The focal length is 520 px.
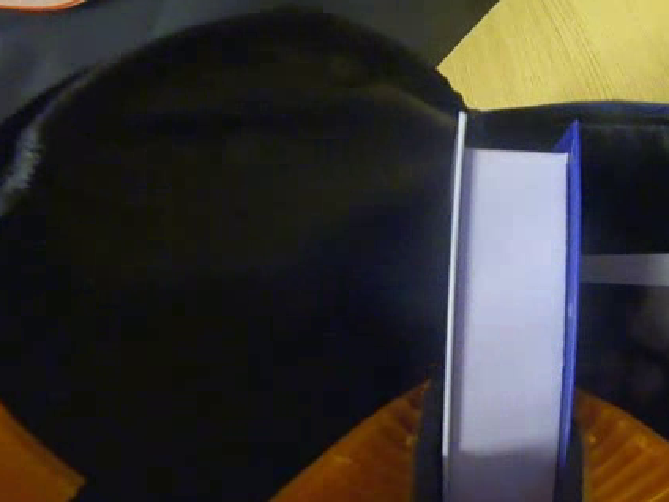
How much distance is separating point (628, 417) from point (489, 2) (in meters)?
0.50

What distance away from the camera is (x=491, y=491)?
0.12m

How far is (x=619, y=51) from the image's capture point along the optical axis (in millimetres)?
309

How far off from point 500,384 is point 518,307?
0.080ft

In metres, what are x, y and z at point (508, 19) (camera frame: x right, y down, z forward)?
(0.166, -0.266, 0.442)

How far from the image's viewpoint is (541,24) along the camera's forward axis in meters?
0.40

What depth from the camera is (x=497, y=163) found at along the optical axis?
0.446 feet

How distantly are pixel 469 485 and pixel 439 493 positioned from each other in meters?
0.03

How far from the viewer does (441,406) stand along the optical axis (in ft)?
0.44

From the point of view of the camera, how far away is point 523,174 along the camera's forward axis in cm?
13.4

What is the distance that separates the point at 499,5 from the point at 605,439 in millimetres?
504

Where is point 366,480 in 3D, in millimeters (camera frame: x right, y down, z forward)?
(4, 59, 106)

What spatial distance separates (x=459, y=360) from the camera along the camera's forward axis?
130 millimetres

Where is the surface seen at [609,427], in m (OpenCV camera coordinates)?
(0.068, 0.056, 0.113)

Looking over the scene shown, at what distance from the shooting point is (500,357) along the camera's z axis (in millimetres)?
127

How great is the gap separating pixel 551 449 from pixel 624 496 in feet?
0.12

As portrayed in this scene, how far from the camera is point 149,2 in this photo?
425mm
